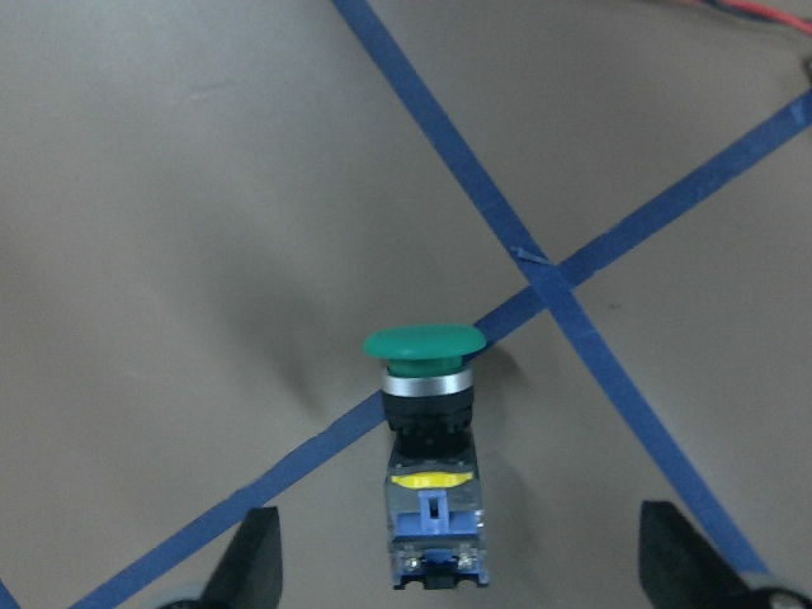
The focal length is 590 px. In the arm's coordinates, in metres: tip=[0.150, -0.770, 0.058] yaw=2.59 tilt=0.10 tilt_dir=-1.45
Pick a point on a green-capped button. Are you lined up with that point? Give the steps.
Green-capped button: pixel (419, 352)
Spot straight below the gripper: (454, 498)
Offset right in the image ≈ -0.009 m
Offset up in the image ≈ 0.044 m
Image right, in the arm's axes = (cos(yaw), sin(yaw)) = (cos(2.59), sin(2.59)) = (-0.852, 0.524)
Image up, in the arm's axes = (-sin(yaw), cos(yaw)) = (-0.524, -0.852)
Move = offset right · image right + offset up · image up = -0.009 · (-0.852, 0.524) + 0.044 · (-0.524, -0.852) = (-0.015, -0.042) m
Goal = tip + move = (0.150, -0.770) + (-0.015, -0.042) = (0.135, -0.812) m
Distance to move = √((-0.015)² + (-0.042)²) = 0.045 m
Lined up (within 0.02 m)? 0.045 ≥ 0.02, so no
